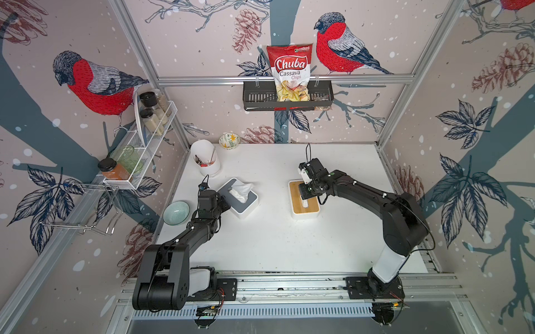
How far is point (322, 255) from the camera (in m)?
0.82
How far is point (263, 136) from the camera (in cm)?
123.9
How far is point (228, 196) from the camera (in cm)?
94.4
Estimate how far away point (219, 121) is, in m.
1.16
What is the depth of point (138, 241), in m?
0.84
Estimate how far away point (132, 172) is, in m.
0.64
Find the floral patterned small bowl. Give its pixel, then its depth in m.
(228, 141), 1.227 m
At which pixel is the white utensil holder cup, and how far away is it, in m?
(204, 152), 1.009 m
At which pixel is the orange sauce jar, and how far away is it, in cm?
(112, 171), 60.5 cm
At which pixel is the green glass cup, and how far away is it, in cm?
(128, 158), 66.3 cm
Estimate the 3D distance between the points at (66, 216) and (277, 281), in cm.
70.1
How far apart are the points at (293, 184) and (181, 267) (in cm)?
62.2
